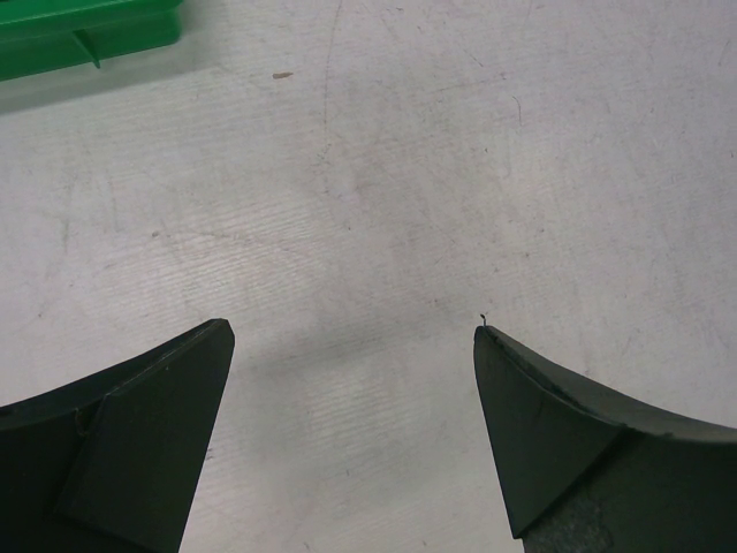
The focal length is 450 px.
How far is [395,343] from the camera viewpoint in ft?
0.92

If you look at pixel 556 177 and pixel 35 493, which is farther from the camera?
pixel 556 177

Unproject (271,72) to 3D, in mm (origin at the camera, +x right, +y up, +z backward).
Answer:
(-58, 128, -275)

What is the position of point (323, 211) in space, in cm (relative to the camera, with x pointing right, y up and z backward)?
(-2.6, 4.3, -27.7)

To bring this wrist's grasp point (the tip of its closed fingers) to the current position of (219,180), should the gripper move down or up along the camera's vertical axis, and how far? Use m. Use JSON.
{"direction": "up", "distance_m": 0.077}

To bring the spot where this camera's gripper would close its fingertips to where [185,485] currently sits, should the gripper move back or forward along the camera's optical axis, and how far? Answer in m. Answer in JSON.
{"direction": "back", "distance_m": 0.034}

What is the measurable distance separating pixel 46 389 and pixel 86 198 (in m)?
0.11

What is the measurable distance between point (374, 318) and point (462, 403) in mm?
78

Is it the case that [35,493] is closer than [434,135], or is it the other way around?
[35,493]

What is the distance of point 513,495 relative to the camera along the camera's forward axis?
110mm

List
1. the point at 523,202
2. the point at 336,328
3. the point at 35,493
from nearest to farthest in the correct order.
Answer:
the point at 35,493, the point at 336,328, the point at 523,202

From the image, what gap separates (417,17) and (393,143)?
87 mm

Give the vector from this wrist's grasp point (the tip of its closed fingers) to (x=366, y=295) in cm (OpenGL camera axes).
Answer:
(0.5, 0.9, -12.9)

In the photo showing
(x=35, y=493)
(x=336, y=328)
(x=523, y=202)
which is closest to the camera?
(x=35, y=493)

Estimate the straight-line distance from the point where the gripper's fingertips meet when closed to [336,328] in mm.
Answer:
126

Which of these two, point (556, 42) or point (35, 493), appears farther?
point (556, 42)

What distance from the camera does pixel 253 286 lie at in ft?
0.88

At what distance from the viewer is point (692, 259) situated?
1.052 ft

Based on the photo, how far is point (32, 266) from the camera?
0.25 m

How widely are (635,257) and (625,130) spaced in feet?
0.29

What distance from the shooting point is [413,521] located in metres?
0.28

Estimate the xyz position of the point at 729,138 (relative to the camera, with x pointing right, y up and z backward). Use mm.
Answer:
(269, 106, -331)

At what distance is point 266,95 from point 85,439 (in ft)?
0.80

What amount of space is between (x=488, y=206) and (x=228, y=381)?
195 mm

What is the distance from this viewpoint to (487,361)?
13.4cm

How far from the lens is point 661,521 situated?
5.8 cm

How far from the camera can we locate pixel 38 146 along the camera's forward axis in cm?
25.1
